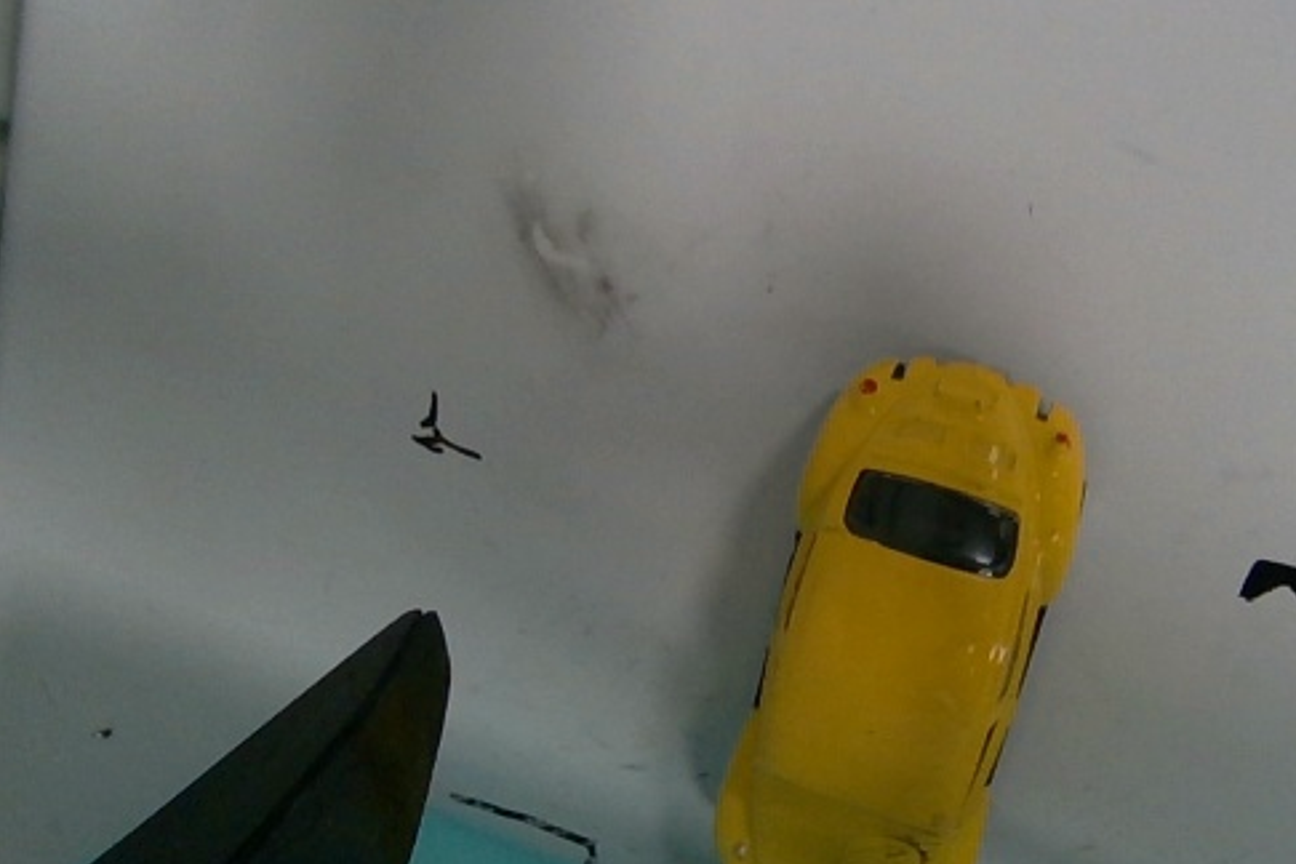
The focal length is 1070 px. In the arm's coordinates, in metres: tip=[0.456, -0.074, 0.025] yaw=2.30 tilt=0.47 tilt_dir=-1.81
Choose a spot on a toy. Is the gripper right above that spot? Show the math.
Toy: pixel (942, 478)
Going straight down, the gripper lands at: (934, 476)
Gap right in the image: about 0.001 m
Gap up in the image: about -0.001 m
Image right, in the arm's axes = (cos(yaw), sin(yaw)) = (cos(2.30), sin(2.30)) = (-0.666, 0.746)
Image up, in the arm's axes = (-sin(yaw), cos(yaw)) = (-0.746, -0.666)
Move = gap right * image right + gap up * image up = 0.001 * (-0.666, 0.746) + (-0.001) * (-0.746, -0.666) = (0.000, 0.001) m
Goal = tip + move = (0.456, -0.074) + (0.000, 0.001) = (0.456, -0.073) m
Distance to move = sqrt(0.000^2 + 0.001^2) = 0.001 m
Lined up (within 0.02 m)? 0.001 < 0.02, so yes
